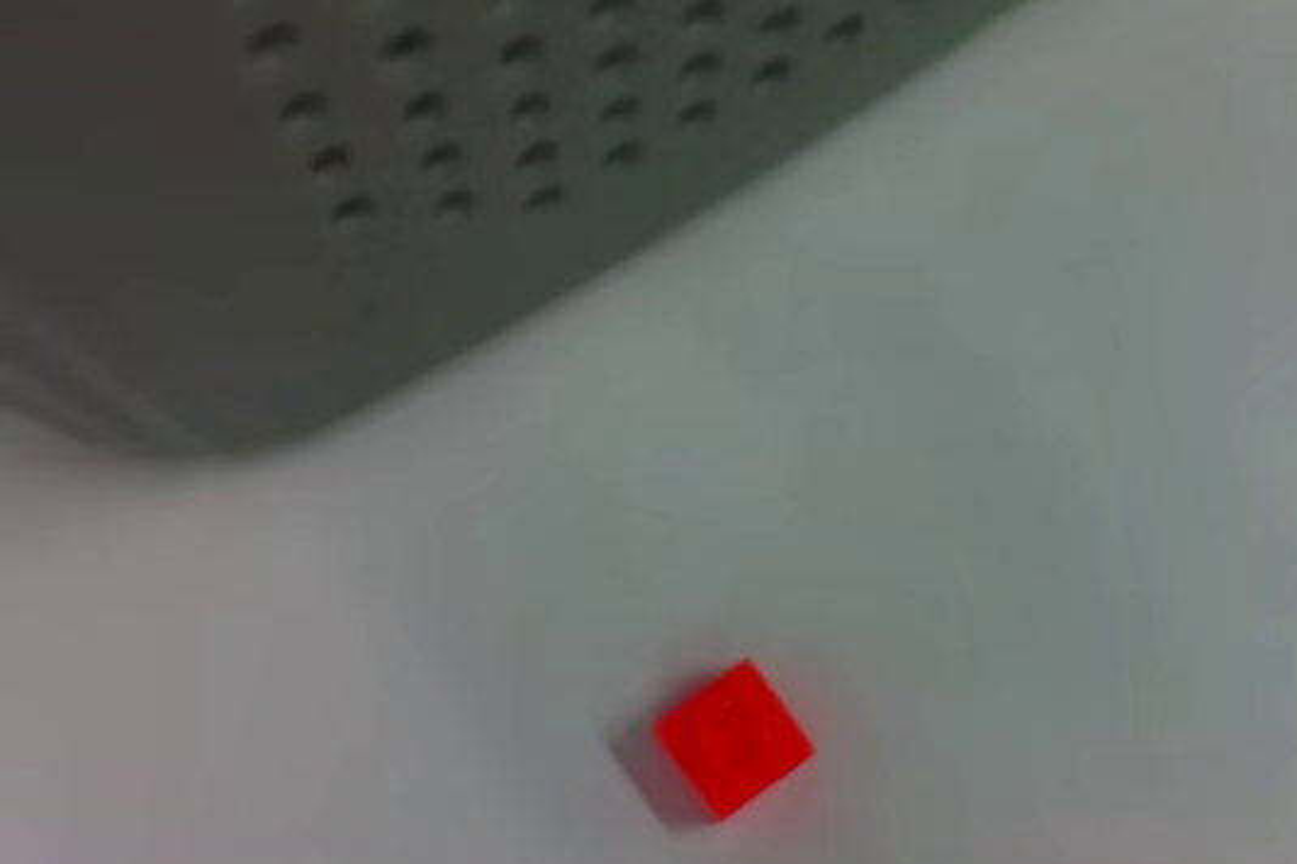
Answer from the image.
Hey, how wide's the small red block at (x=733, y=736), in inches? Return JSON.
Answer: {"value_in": 0.6}
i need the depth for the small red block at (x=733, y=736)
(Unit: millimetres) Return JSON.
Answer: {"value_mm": 187}
